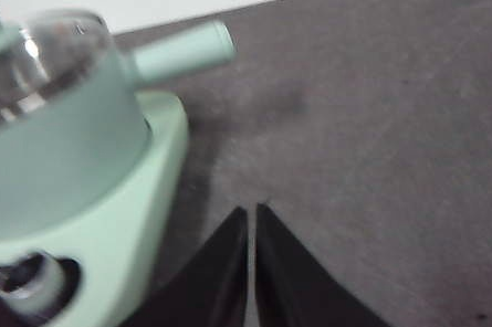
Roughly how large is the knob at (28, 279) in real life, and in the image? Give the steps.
Physical size ≈ 3.5 cm
Edges: (13, 264), (58, 309)
Size in the image = sqrt((58 - 13)^2 + (309 - 264)^2) = 64 px
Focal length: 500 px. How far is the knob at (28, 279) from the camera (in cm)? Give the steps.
Distance from the camera = focal length * physical size / size in the image = 500 * 3.5 / 64 = 27.3 cm
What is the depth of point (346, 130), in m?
0.43
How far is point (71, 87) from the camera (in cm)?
30.9
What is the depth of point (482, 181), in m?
0.34
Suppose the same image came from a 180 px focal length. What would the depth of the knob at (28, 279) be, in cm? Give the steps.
Distance from the camera = focal length * physical size / size in the image = 180 * 3.5 / 64 = 9.8 cm
